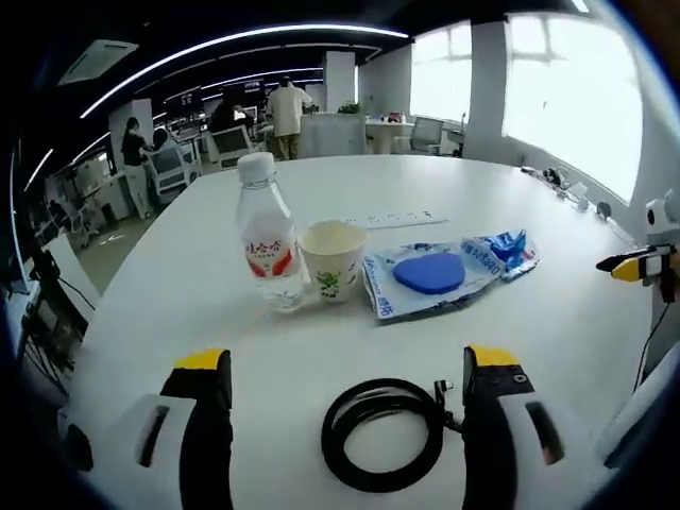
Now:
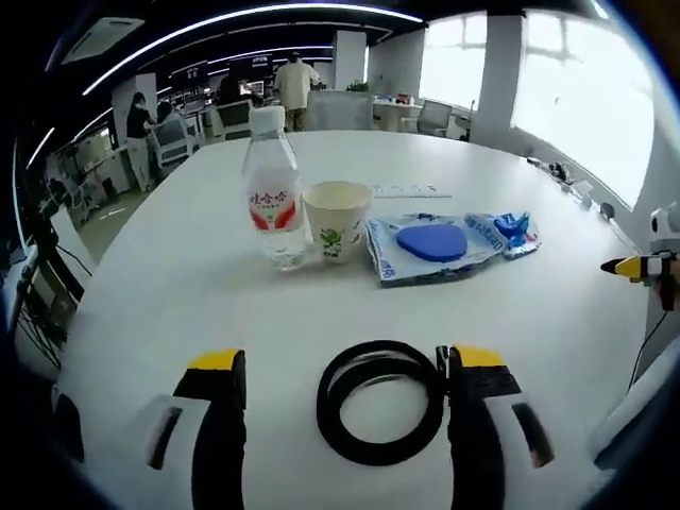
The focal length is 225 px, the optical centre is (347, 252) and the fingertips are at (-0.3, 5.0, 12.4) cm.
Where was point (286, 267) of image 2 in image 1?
[285, 308]
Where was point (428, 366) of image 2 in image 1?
[427, 399]
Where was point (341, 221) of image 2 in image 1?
[337, 265]
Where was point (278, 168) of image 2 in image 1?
[272, 216]
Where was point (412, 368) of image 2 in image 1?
[412, 402]
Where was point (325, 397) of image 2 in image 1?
[329, 431]
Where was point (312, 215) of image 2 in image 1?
[309, 259]
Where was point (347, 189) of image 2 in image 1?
[342, 231]
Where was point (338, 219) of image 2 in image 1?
[333, 263]
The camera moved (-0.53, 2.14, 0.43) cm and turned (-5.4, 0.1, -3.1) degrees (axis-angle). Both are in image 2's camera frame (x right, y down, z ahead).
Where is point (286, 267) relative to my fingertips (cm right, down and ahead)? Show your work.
Same point in image 1: (285, 308)
Lens distortion: too large to triangulate
Depth by eye ≈ 25.1 cm
Right of the camera ≈ -7.0 cm
Down from the camera ≈ 1.7 cm
Offset = (right, down, depth) − fingertips = (-7.0, 1.7, 25.1) − (-0.3, 5.0, 12.4) = (-6.7, -3.3, 12.7) cm
Between the fingers? no
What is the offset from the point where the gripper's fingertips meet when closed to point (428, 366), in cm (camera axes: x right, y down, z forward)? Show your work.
Same point in image 1: (427, 399)
Lens distortion: too large to triangulate
Depth by eye ≈ 16.8 cm
Right of the camera ≈ 7.1 cm
Down from the camera ≈ 9.8 cm
Offset = (right, down, depth) − fingertips = (7.1, 9.8, 16.8) − (-0.3, 5.0, 12.4) = (7.4, 4.8, 4.4) cm
Between the fingers? no
